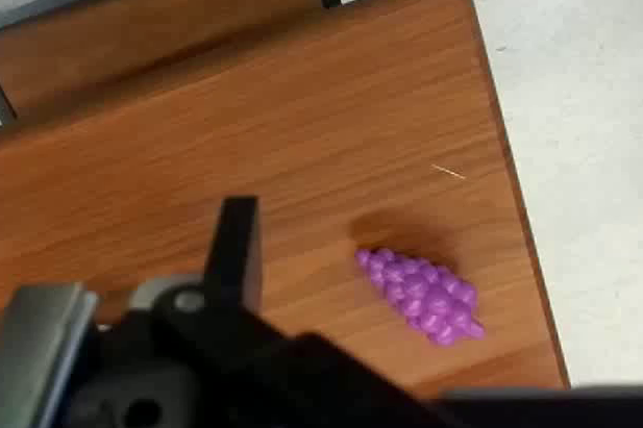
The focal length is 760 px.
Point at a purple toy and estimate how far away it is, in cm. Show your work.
Location: (433, 297)
Edge pixels: (359, 250), (482, 334)
Apparent span = √((482 - 359)² + (334 - 250)²) = 149 px
Real span ≈ 8.6 cm
Depth = focal length × real span / apparent span = 760 × 8.6 / 149 = 43.9 cm
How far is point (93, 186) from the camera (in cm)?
41.3
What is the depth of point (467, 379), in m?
0.501
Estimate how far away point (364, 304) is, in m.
0.466
